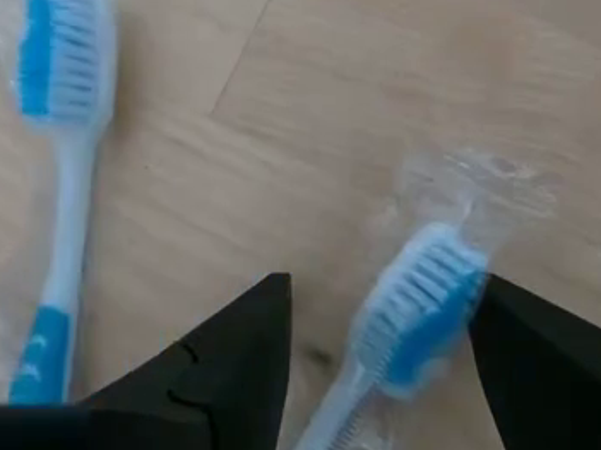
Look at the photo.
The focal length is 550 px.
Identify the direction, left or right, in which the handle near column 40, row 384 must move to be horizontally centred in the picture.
Right.

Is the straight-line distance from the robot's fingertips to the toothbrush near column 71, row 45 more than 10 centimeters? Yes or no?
No.

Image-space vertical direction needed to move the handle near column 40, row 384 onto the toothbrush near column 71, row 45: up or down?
Up.

